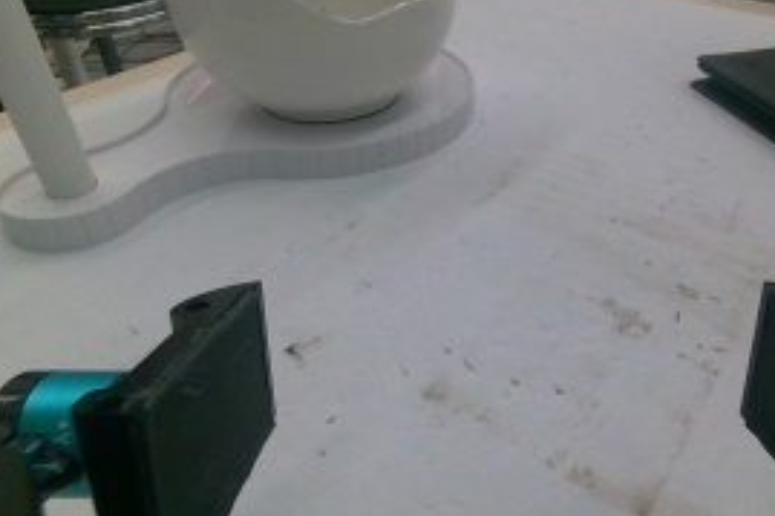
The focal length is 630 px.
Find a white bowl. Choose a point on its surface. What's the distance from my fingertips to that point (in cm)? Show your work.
Where the fingertips would meet: at (506, 353), depth ≈ 11.4 cm
White bowl: at (315, 38), depth ≈ 26.1 cm
Ahead = object depth − fingertip depth = 26.1 − 11.4 = 14.7 cm
Right of the fingertips ≈ -6.7 cm
Down from the fingertips ≈ -12.1 cm
Distance = √(ahead² + right² + down²) = √(14.7² + (-6.7)² + (-12.1)²) = 20.2 cm
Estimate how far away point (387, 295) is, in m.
0.233
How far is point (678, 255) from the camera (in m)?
0.255
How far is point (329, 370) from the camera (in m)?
0.204
